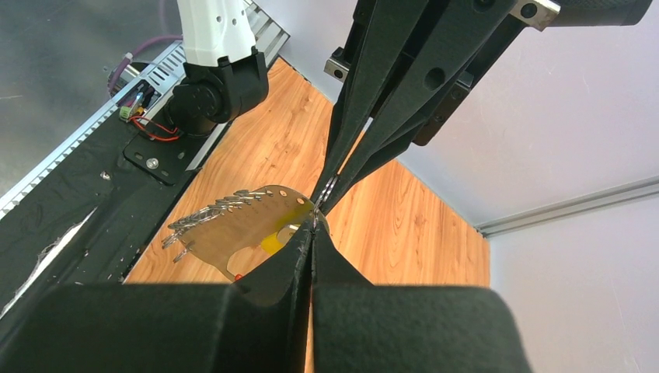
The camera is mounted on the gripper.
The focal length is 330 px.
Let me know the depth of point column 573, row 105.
61.2 cm

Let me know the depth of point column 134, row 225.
37.7 cm

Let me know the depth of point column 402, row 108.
14.7 cm

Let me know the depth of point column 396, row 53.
14.1 cm

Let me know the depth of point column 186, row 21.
33.1 cm

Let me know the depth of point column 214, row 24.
32.1 cm

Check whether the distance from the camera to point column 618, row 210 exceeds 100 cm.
no

